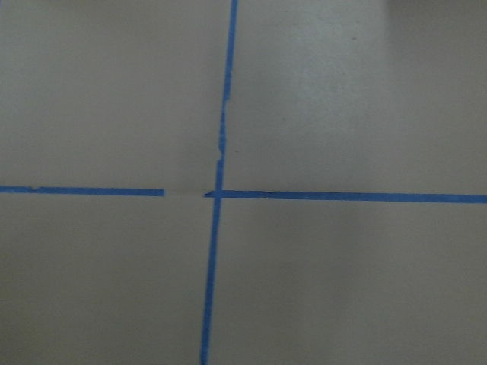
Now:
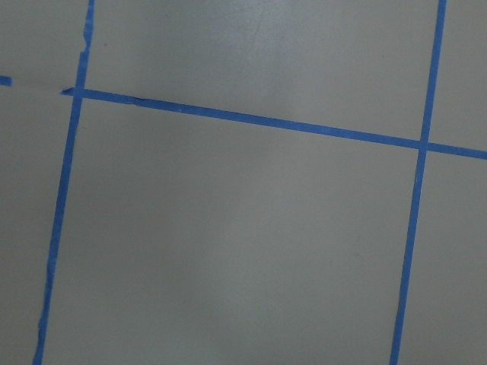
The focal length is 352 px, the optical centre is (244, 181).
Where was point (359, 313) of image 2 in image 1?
out of view
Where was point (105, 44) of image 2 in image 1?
[236, 151]
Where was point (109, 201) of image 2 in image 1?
[251, 288]
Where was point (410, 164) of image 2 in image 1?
out of view
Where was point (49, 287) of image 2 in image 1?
out of view
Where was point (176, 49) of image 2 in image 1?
[296, 146]
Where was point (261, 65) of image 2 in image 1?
[375, 147]
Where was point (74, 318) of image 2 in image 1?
out of view
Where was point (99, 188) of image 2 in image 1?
[241, 278]
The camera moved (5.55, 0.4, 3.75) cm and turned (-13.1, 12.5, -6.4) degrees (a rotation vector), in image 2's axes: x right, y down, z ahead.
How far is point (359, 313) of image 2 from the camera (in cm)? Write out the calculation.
Same point in image 1: out of view, so can't triangulate
Depth by eye ≈ 41.5 cm
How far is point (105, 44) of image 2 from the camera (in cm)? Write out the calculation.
Same point in image 1: (236, 151)
Lens distortion: small
Without the rotation = (236, 151) rotated by (13.1, -12.5, 6.4) degrees = (164, 59)
Disparity in x = 164 - 105 = 59 px
Pixels from centre = 164 - 244 = -80 px
Depth = (focal length · move right - pixels from centre · move ahead) / disparity = (352 · 5.55 - (-80) · 3.75) / 59 = (1953.6 - (-300)) / 59 = 2253.6 / 59 = 38.2 cm
